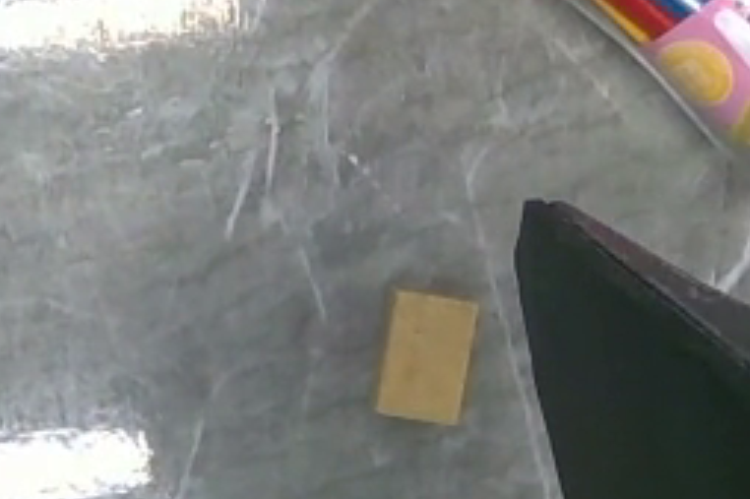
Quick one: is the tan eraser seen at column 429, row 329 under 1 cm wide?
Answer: no
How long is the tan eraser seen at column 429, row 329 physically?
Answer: 3.2 cm
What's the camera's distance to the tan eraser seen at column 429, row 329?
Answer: 29.8 cm
